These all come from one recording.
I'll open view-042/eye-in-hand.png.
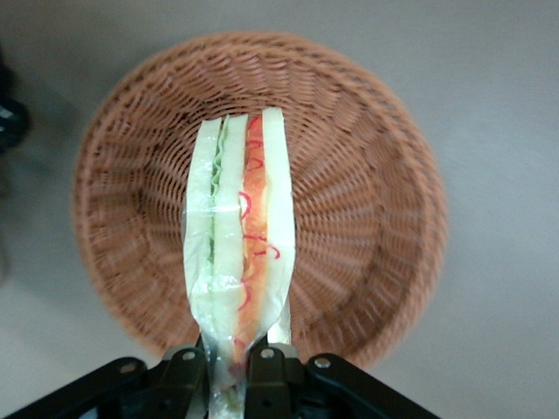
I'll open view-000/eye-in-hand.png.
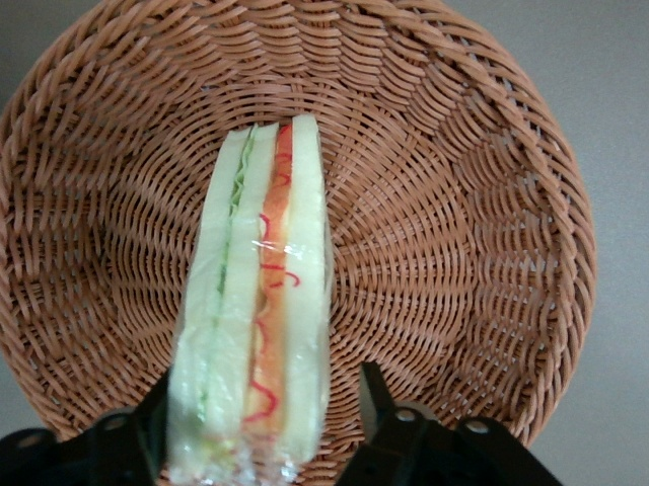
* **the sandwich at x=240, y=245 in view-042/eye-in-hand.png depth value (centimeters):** 13.7
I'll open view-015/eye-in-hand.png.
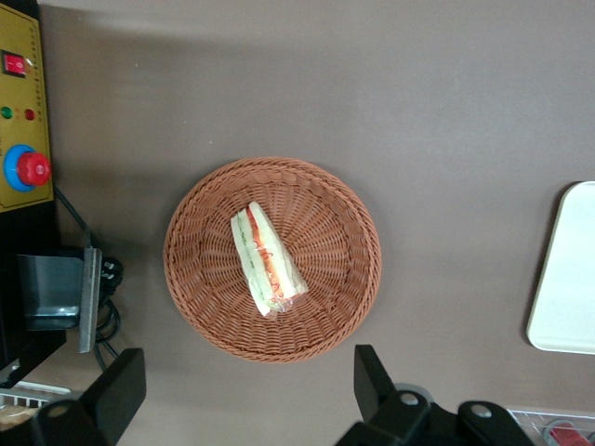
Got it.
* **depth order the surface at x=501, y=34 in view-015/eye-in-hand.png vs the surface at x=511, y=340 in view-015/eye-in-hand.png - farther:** surface at x=511, y=340 in view-015/eye-in-hand.png
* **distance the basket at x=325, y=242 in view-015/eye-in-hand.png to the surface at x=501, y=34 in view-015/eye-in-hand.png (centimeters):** 35.3
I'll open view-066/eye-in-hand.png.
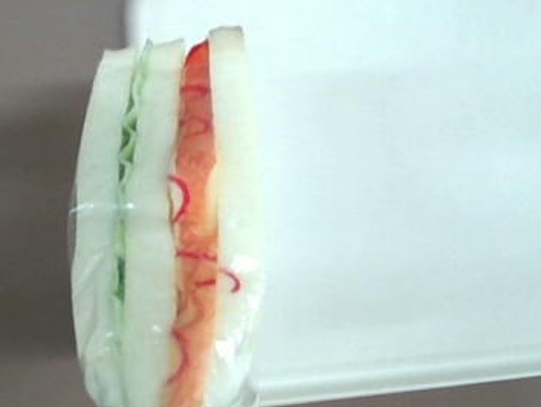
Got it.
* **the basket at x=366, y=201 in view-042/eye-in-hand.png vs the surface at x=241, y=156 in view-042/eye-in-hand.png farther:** basket at x=366, y=201 in view-042/eye-in-hand.png
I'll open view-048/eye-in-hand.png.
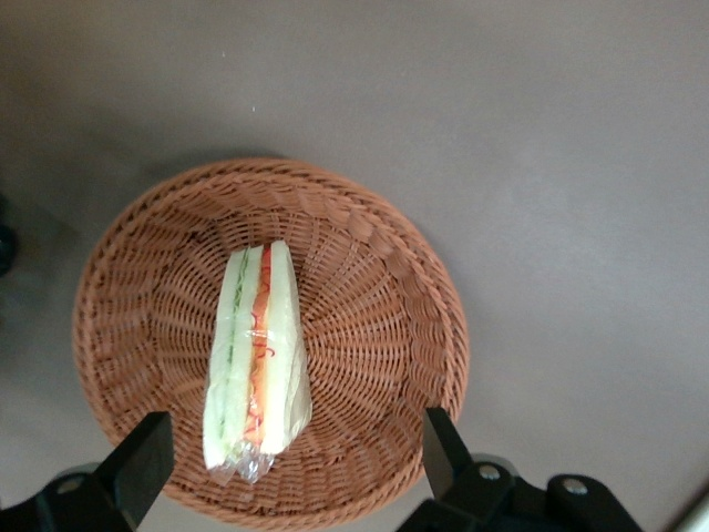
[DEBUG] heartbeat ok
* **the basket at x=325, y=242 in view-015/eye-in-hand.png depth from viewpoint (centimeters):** 51.7
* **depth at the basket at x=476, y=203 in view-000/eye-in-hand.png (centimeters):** 20.4
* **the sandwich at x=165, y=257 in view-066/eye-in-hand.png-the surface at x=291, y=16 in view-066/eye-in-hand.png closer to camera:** sandwich at x=165, y=257 in view-066/eye-in-hand.png
